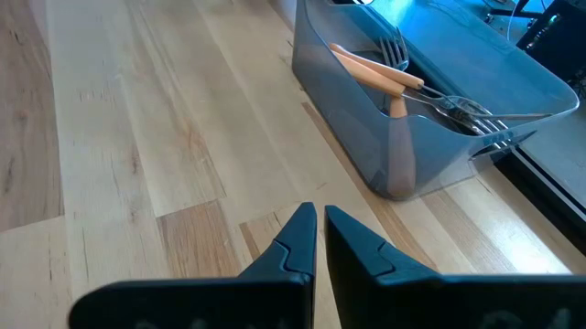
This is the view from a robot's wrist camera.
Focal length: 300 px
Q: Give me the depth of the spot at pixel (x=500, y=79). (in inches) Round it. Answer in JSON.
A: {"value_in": 10}
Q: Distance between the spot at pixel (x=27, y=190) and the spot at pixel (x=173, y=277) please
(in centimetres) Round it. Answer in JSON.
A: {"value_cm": 10}
